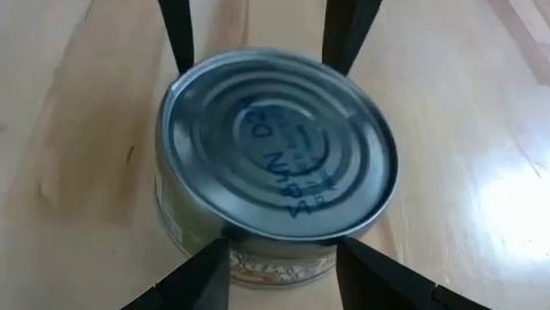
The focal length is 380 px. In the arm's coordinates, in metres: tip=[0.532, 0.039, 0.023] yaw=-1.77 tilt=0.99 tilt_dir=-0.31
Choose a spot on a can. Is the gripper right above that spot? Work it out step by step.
Can: pixel (275, 163)
Where the gripper would land: (292, 259)
Gap right in the picture ≈ -0.007 m
Gap up in the picture ≈ 0.024 m
Picture right, in the arm's axes = (cos(yaw), sin(yaw)) = (cos(-1.77), sin(-1.77)) = (-0.198, -0.980)
Picture up, in the arm's axes = (-sin(yaw), cos(yaw)) = (0.980, -0.198)
Move = gap right × picture right + gap up × picture up = -0.007 × (-0.198, -0.980) + 0.024 × (0.980, -0.198) = (0.025, 0.002) m
Goal = tip + move = (0.532, 0.039) + (0.025, 0.002) = (0.557, 0.041) m
Length of the move = √(0.025² + 0.002²) = 0.025 m
Lined up (within 0.02 m)? 0.025 ≥ 0.02, so no
